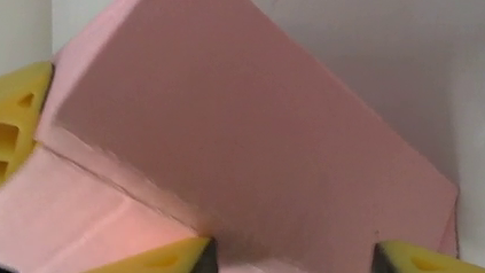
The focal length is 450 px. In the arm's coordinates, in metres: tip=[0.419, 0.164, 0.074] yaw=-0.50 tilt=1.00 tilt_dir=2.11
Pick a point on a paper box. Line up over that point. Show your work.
Paper box: at (244, 122)
Going straight down, the gripper lands at: (294, 259)
Offset right in the picture ≈ -0.003 m
Offset up in the picture ≈ 0.028 m
Picture right, in the arm's axes = (cos(yaw), sin(yaw)) = (cos(-0.50), sin(-0.50)) = (0.878, -0.479)
Picture up, in the arm's axes = (-sin(yaw), cos(yaw)) = (0.479, 0.878)
Move = offset right · picture right + offset up · picture up = -0.003 · (0.878, -0.479) + 0.028 · (0.479, 0.878) = (0.011, 0.026) m
Goal = tip + move = (0.419, 0.164) + (0.011, 0.026) = (0.430, 0.190) m
Distance to move = √(0.011² + 0.026²) = 0.028 m
Lined up already (within 0.02 m)? 0.028 ≥ 0.02, so no
